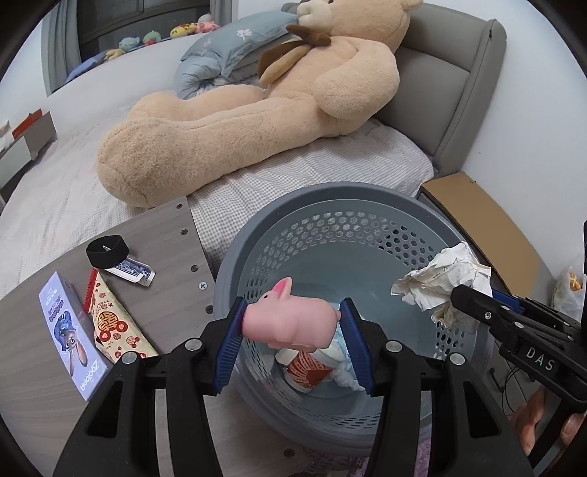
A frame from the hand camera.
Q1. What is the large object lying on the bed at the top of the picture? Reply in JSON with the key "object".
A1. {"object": "teddy bear"}

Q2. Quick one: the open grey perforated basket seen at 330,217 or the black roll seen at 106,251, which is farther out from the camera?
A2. The open grey perforated basket

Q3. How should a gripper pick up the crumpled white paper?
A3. Pinch it gently by a raised fold so that it doesn't tear or slip out.

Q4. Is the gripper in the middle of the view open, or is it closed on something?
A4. It is closed on a pink pig toy.

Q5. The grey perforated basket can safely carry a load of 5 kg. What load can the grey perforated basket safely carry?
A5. It can safely carry 5 kg.

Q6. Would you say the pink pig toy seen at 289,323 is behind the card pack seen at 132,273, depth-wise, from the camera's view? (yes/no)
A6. No

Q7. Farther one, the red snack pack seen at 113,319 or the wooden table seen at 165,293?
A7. The wooden table

